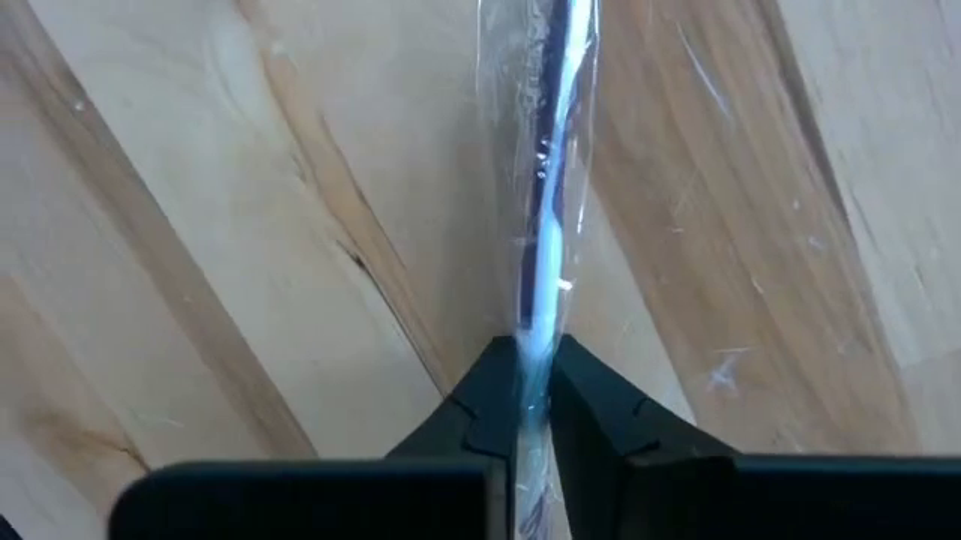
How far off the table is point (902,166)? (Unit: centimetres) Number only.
0
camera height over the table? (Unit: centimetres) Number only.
9
